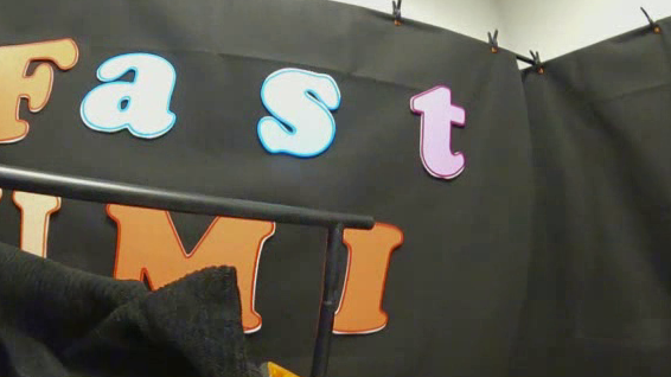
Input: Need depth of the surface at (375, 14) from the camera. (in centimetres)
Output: 116.1cm
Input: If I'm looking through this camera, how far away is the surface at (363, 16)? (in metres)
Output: 1.139m
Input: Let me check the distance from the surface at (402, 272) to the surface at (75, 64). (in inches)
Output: 42.4in
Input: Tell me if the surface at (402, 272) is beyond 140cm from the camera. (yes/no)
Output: No
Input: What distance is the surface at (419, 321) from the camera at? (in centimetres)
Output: 96.5cm
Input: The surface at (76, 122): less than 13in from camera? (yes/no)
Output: No
